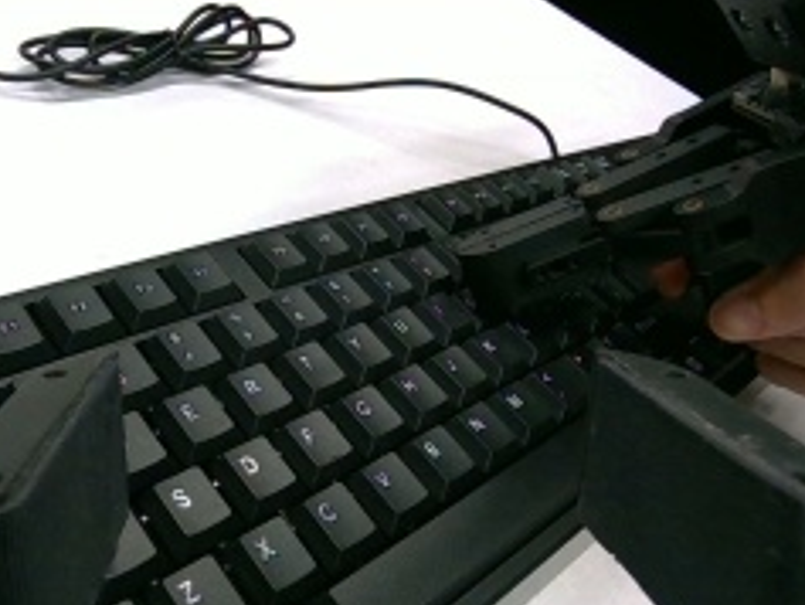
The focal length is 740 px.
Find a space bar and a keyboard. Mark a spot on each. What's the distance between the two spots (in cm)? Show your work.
Space bar: pixel (399, 593), depth ≈ 16.2 cm
Keyboard: pixel (358, 436), depth ≈ 18.9 cm
Difference in the image plane ≈ 3.2 cm
Depth difference = 18.9 - 16.2 = 2.7 cm
Distance = √(difference in the image plane² + depth difference²) = √(3.2² + 2.7²) = 4.2 cm
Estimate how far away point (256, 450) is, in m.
0.174
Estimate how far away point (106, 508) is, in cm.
9.4
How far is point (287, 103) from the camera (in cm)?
34.6
